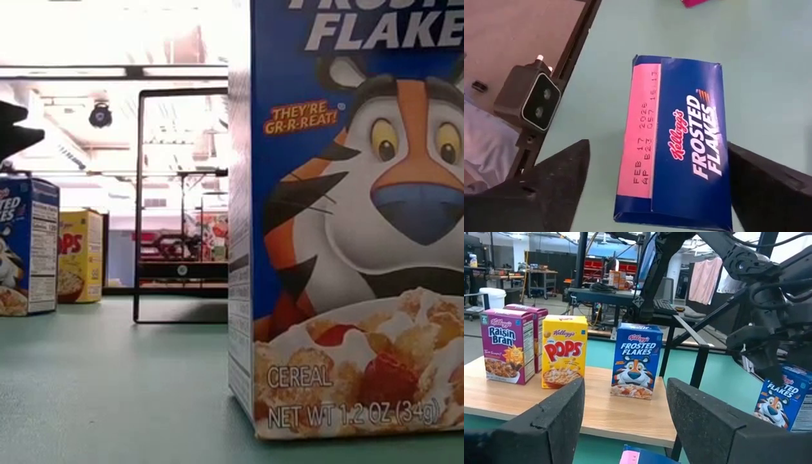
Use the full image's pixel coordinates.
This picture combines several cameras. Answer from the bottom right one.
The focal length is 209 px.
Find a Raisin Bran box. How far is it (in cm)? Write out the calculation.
Pixel: (505, 347)
Edges: (483, 346), (534, 346)
Span in the image = 534 - 483 = 51 px
True span ≈ 8.4 cm
Depth = focal length × true span / span in the image = 209 × 8.4 / 51 = 34.4 cm
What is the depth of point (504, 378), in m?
0.369
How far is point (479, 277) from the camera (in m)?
3.232
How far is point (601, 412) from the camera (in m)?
0.308
